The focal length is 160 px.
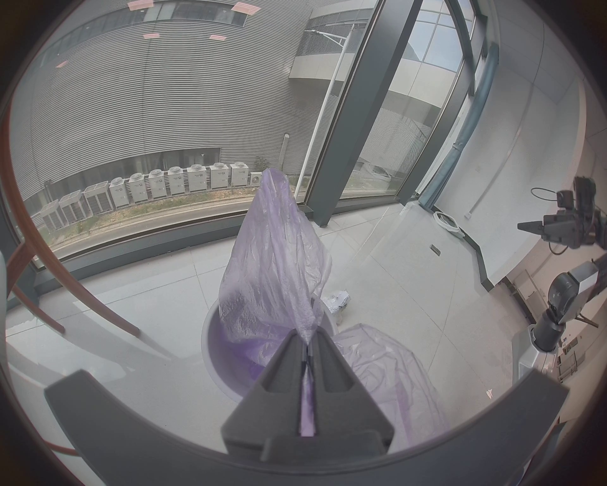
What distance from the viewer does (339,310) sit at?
0.507 meters

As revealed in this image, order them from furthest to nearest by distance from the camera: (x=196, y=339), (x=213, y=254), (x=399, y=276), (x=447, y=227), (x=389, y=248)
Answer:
(x=447, y=227)
(x=389, y=248)
(x=399, y=276)
(x=213, y=254)
(x=196, y=339)

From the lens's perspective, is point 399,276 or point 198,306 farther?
point 399,276

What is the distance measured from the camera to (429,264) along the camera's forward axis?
39.98 inches

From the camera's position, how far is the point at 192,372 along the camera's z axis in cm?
30.4

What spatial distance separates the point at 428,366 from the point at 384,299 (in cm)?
35.1

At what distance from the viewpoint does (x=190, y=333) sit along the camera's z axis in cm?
37.1

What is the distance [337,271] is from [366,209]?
809 millimetres

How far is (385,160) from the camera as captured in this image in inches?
44.46

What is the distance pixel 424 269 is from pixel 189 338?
1.272m

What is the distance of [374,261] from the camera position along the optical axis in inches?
32.87

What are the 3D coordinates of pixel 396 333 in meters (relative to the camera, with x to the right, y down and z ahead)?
(0.373, 0.358, 0.556)

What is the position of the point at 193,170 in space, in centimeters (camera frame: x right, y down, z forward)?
(-37.9, -25.3, 47.4)

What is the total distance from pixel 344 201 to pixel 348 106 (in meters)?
0.662

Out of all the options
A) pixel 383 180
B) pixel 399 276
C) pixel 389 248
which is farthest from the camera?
pixel 383 180

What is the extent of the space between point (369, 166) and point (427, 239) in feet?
2.918

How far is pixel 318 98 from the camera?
20.69 inches

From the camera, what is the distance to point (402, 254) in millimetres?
983

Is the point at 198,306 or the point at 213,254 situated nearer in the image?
the point at 198,306

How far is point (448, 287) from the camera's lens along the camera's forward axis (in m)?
0.883

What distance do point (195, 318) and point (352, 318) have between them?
20.72 inches

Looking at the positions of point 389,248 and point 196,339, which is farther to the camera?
point 389,248

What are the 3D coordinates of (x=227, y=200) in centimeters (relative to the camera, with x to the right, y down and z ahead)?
(-31.9, -18.2, 64.5)
